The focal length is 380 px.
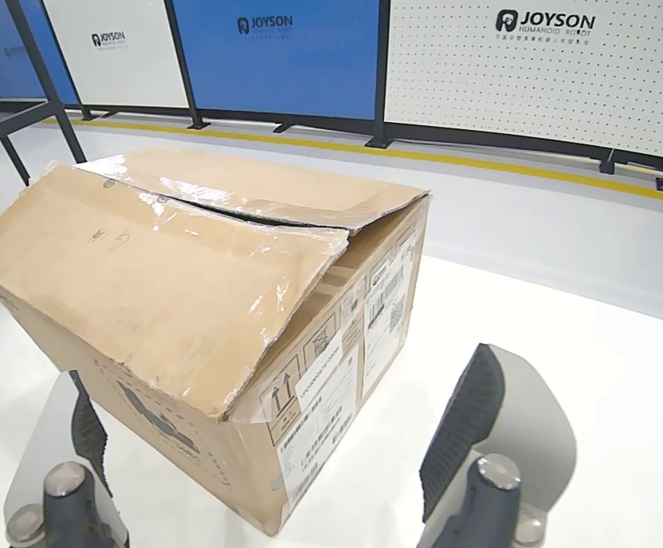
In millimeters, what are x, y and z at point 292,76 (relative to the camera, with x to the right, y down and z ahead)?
(-263, -1219, 2615)

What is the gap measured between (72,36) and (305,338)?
3.998 m

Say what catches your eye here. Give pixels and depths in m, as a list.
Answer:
- brown cardboard box (205, 292): 0.206 m

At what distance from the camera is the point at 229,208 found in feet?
0.858

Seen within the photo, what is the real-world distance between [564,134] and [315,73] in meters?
1.434

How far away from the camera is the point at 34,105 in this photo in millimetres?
838

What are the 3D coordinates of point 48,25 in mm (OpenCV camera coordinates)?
(-2275, -2018, 3064)

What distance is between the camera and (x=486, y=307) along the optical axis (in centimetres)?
44.9

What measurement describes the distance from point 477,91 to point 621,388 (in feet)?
7.151

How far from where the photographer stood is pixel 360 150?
2467 mm

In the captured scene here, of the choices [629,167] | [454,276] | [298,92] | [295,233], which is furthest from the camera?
[298,92]

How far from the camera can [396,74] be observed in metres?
2.341

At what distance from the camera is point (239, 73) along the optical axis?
274.5 cm

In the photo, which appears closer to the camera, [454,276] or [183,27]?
[454,276]

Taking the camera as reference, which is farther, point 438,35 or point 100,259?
point 438,35

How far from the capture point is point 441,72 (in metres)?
2.247

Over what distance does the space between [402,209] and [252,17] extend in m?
2.713

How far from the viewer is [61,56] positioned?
3.221 meters
